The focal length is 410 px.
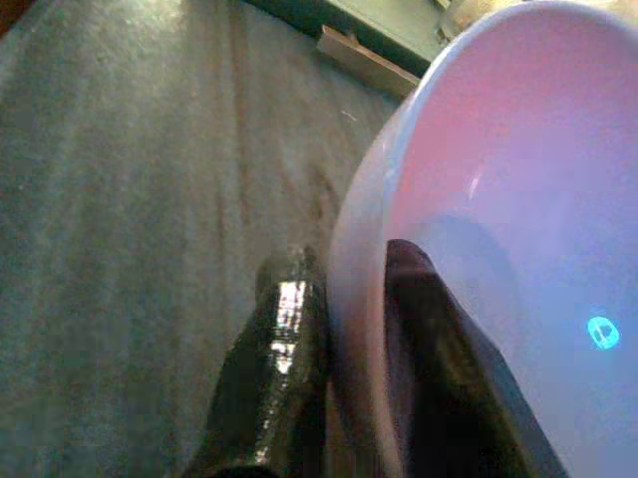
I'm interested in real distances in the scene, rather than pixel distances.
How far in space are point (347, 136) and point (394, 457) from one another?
0.165 m

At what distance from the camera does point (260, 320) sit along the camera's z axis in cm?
6.7

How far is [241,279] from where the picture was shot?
12.3 cm

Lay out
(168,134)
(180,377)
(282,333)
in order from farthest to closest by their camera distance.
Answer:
(168,134) → (180,377) → (282,333)

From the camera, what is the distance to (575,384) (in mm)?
148

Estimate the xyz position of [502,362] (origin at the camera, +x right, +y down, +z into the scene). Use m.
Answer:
(0.029, 0.020, 0.063)

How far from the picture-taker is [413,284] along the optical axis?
0.068 meters

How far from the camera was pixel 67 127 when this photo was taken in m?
0.121

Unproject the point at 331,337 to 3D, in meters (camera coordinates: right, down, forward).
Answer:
(0.002, 0.018, 0.070)

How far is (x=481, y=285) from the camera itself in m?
0.143

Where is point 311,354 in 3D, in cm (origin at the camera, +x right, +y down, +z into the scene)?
(-0.1, 1.8, 6.1)

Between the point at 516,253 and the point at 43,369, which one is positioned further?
the point at 516,253

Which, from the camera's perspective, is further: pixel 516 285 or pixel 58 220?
pixel 516 285

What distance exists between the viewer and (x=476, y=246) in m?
0.144

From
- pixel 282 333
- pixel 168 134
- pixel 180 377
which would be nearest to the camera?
pixel 282 333

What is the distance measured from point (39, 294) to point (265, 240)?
0.065m

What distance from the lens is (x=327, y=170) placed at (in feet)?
0.569

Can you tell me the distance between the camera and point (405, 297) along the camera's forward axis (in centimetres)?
6.6

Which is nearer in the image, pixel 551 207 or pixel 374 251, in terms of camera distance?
pixel 374 251

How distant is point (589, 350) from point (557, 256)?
37 mm

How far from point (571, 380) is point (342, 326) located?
0.413 ft

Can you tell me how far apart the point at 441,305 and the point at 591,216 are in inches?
4.82
